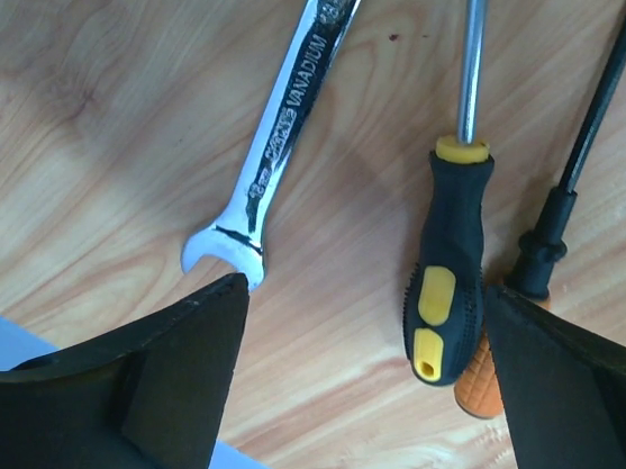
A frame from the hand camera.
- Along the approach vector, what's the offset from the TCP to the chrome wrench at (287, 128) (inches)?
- 1.4 in
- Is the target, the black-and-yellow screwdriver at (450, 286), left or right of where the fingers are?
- Right
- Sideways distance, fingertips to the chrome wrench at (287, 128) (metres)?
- Left by 0.026 m
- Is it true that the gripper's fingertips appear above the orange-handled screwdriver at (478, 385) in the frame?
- Yes
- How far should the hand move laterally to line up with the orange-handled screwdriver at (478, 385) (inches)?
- Right by 1.9 in
